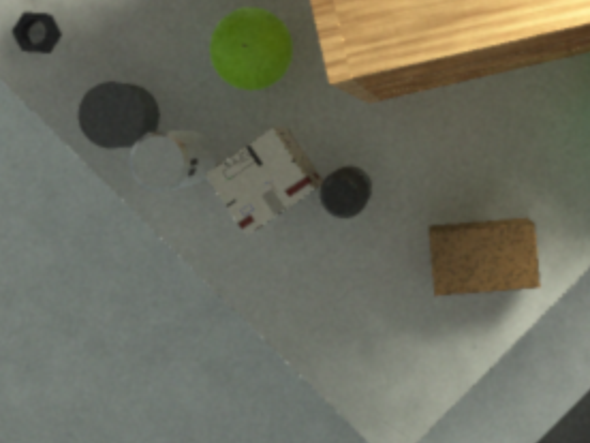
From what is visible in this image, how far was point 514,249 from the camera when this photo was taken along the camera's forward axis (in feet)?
3.103

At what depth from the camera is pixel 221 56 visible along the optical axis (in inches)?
37.68

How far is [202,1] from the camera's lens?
3.349 ft

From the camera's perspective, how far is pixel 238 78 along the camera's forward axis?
96.2 centimetres

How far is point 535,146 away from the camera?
3.268 ft

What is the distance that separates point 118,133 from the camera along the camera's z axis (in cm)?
98.0

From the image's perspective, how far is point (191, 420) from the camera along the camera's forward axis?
1758 millimetres

